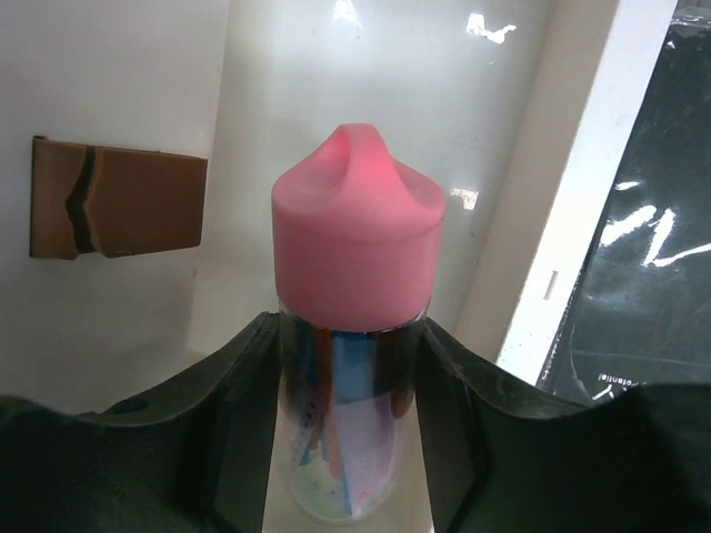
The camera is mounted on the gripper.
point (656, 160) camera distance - 18 centimetres
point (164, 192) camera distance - 9 centimetres
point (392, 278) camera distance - 10 centimetres
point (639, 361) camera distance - 20 centimetres
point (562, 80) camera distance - 14 centimetres
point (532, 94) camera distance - 18 centimetres
